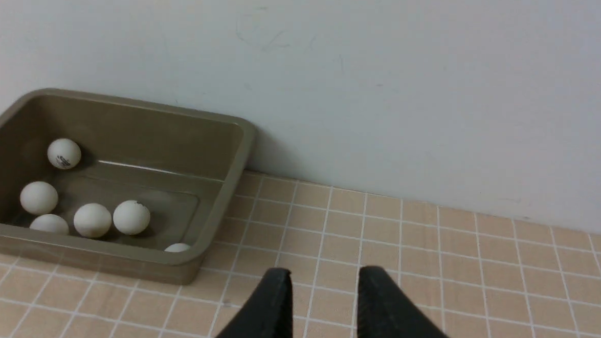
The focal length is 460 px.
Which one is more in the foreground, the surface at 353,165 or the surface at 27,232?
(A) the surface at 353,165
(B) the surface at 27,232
B
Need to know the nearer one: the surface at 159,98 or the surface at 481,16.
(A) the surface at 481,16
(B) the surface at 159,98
A
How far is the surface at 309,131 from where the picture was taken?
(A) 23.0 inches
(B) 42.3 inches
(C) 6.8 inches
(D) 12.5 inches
A
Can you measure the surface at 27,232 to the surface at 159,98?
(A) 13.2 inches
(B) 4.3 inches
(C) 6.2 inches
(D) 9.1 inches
D
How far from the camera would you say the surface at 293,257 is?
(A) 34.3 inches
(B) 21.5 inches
B
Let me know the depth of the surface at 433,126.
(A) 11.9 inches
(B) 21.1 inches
B
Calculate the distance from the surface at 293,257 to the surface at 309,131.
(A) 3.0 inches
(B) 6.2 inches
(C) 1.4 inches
B
